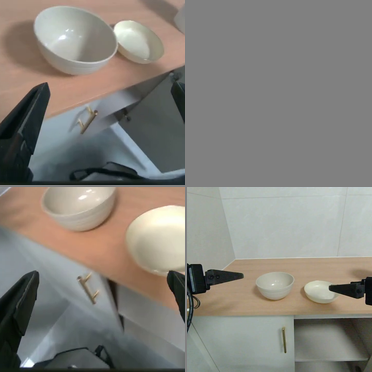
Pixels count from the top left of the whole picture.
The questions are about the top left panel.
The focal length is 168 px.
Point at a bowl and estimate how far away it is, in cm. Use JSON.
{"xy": [75, 38], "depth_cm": 34.9}
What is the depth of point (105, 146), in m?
1.06
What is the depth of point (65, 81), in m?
0.30
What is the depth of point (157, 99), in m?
0.75
